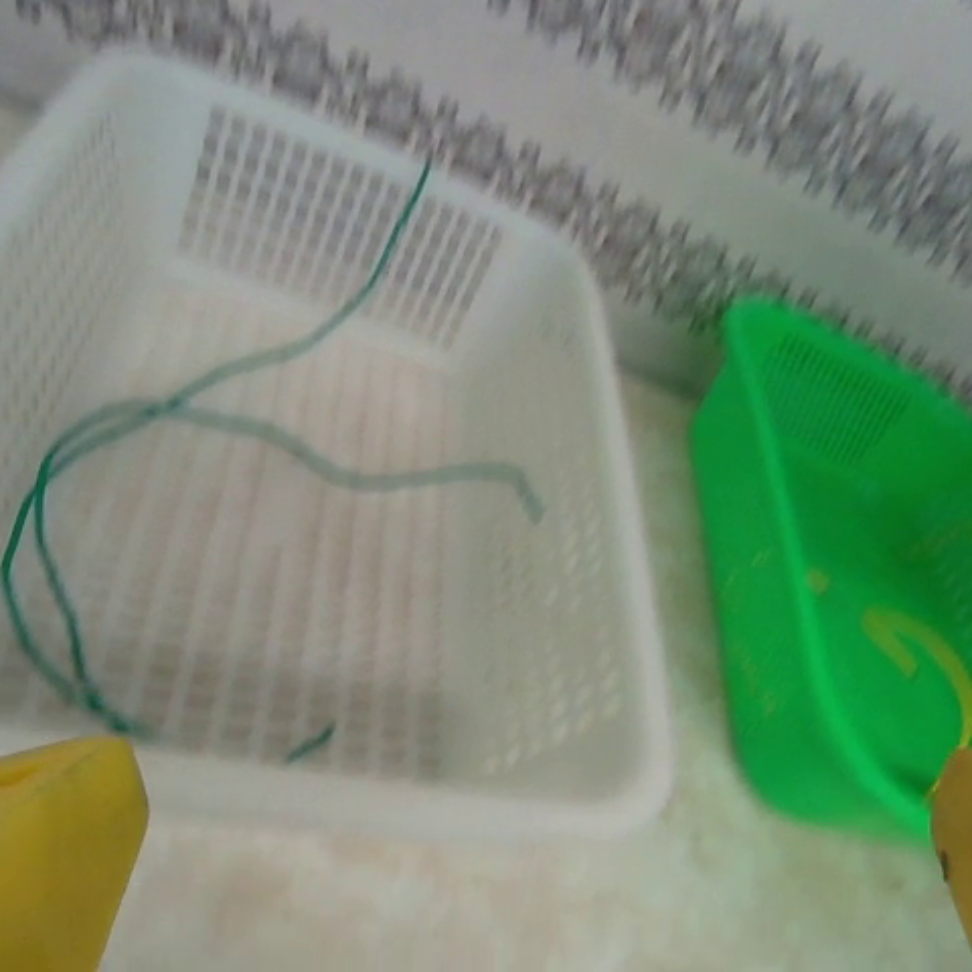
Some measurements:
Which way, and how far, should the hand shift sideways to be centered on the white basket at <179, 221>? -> Maybe 192 mm to the left.
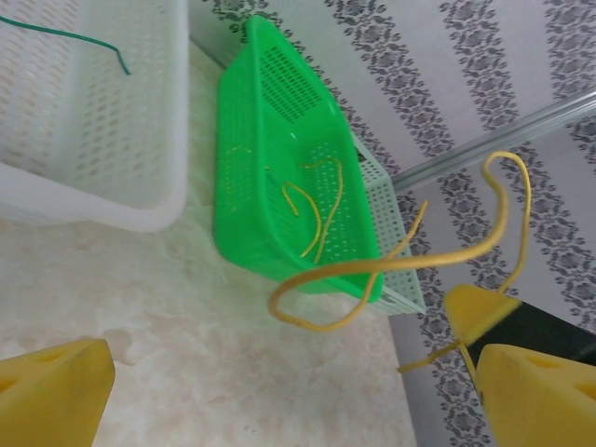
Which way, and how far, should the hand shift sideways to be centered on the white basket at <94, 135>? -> Maybe 153 mm to the left.
